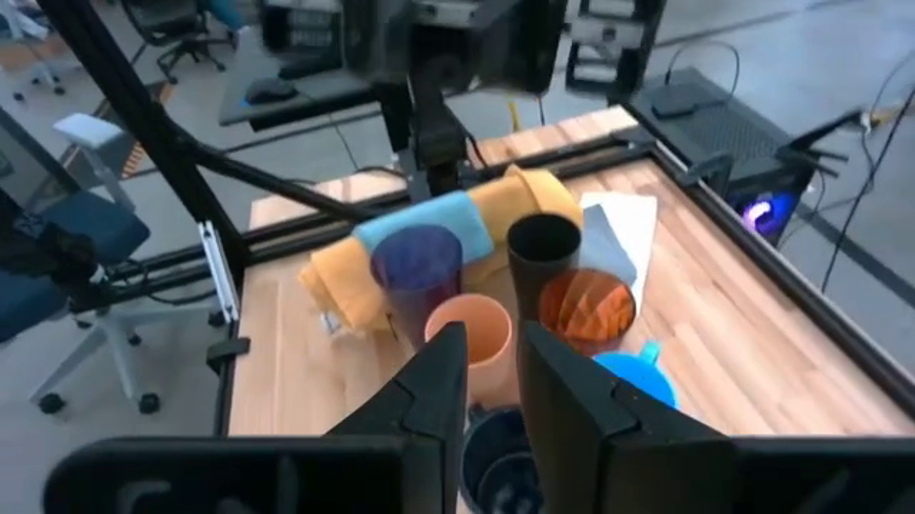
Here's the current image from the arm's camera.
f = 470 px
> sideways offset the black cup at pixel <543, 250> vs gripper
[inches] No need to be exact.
right 3
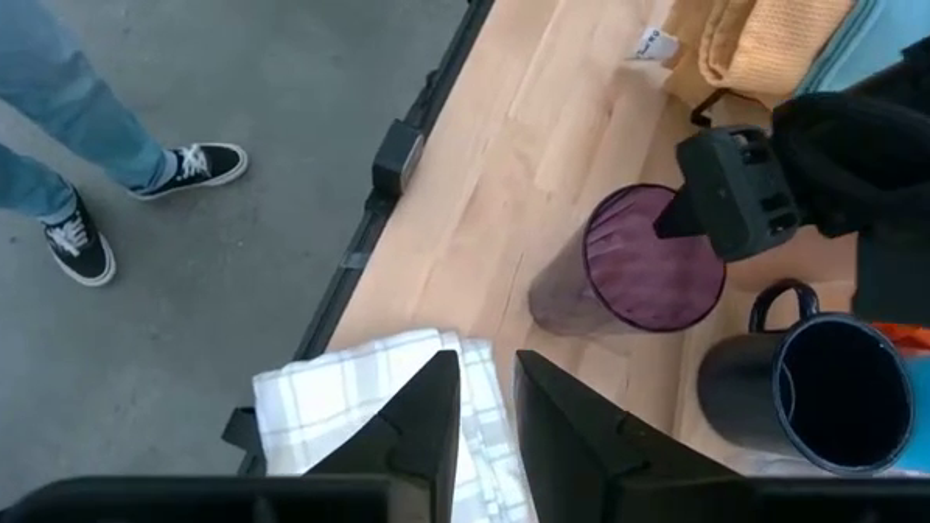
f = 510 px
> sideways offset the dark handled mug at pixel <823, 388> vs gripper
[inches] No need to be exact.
right 11
